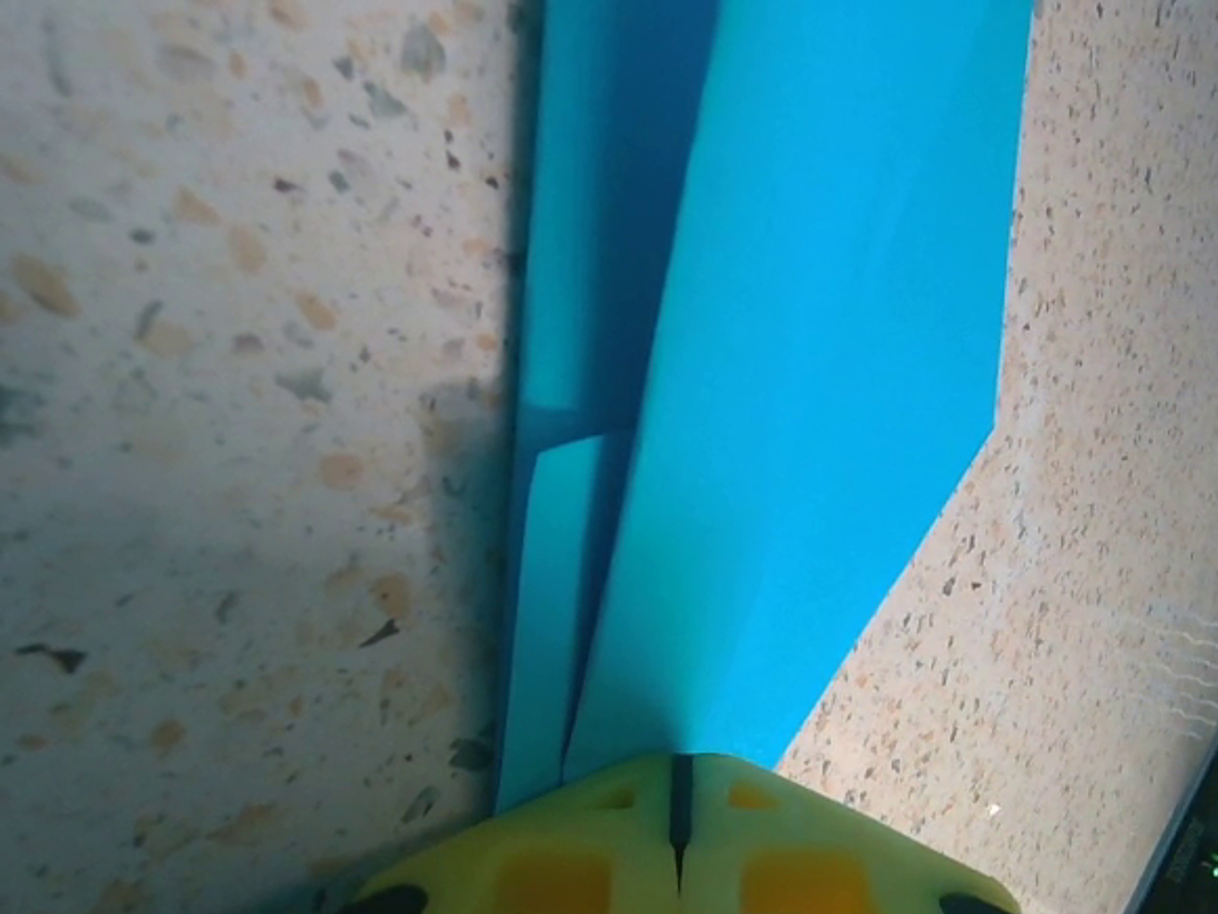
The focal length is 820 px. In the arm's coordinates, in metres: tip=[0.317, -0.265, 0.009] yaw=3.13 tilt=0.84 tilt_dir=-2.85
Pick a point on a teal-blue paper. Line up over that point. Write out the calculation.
Teal-blue paper: at (821, 398)
Spot straight below the gripper: (658, 787)
Gap right in the image ≈ 0.022 m
Gap up in the image ≈ 0.044 m
Image right, in the arm's axes = (cos(yaw), sin(yaw)) = (cos(3.13), sin(3.13)) = (-1.000, 0.012)
Image up, in the arm's axes = (-sin(yaw), cos(yaw)) = (-0.012, -1.000)
Move = gap right × image right + gap up × image up = 0.022 × (-1.000, 0.012) + 0.044 × (-0.012, -1.000) = (-0.023, -0.044) m
Target = tip + move = (0.317, -0.265) + (-0.023, -0.044) = (0.294, -0.309) m
Length of the move = √((-0.023)² + (-0.044)²) = 0.050 m
Already lined up (within 0.02 m)? 0.050 ≥ 0.02, so no
